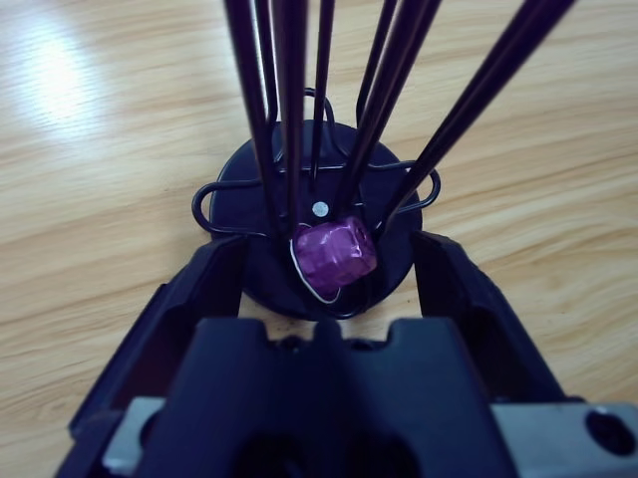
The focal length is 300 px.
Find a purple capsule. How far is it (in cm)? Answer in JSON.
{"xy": [333, 253], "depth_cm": 11.4}
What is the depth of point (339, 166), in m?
0.16
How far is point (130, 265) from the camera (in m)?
0.14
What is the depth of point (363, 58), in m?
0.19
